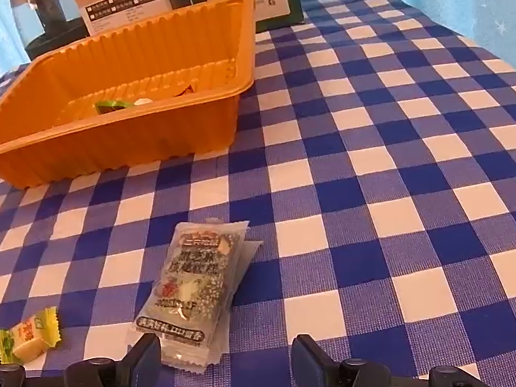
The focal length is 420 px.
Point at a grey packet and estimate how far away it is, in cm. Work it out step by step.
Position in the image: (196, 287)
Edges: (160, 277), (231, 302)
Apparent size = sqrt((231 - 160)^2 + (302 - 277)^2) = 75 px
True size: about 3.9 cm
Depth = focal length * true size / apparent size = 420 * 3.9 / 75 = 21.8 cm
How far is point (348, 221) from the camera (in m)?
0.231
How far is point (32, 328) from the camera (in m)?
0.224
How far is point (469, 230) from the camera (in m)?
0.201
